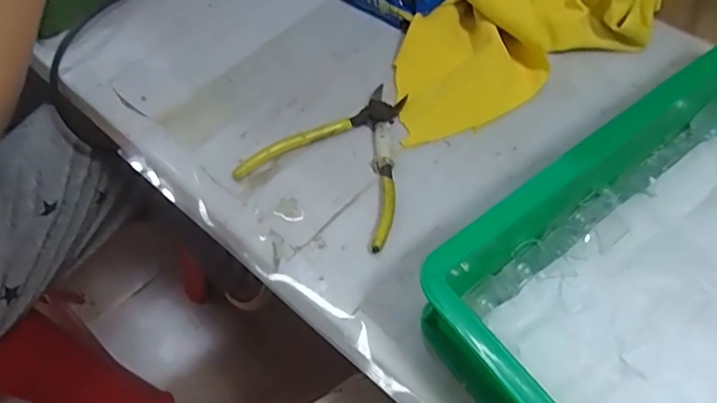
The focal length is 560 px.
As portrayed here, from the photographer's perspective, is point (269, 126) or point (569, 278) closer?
point (569, 278)

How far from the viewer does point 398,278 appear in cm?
39.7

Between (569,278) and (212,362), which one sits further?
(212,362)

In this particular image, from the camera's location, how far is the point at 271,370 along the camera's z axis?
116.8cm

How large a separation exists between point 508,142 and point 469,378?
20.2cm

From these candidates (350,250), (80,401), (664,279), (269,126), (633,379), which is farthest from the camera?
(80,401)

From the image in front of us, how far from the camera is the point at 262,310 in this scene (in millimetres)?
1192

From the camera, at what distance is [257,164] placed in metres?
0.446

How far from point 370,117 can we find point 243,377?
863 mm

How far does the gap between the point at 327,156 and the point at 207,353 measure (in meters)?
0.863

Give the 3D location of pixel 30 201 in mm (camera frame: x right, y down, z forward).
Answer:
(-340, 0, 577)

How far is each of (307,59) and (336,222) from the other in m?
0.174

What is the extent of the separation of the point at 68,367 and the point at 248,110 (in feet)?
1.682

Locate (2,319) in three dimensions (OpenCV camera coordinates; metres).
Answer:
(-0.373, 0.123, 0.582)

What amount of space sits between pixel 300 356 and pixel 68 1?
0.836 metres

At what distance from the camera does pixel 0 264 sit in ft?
1.837

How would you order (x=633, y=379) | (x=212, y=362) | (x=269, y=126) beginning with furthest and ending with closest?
1. (x=212, y=362)
2. (x=269, y=126)
3. (x=633, y=379)

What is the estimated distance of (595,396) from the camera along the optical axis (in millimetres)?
304

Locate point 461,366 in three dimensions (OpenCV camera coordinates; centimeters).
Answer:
(6.4, 10.2, 34.8)

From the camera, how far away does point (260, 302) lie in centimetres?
95.5

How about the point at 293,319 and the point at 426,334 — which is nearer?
the point at 426,334

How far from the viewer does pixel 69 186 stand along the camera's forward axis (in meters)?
0.593

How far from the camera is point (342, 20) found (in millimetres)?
548
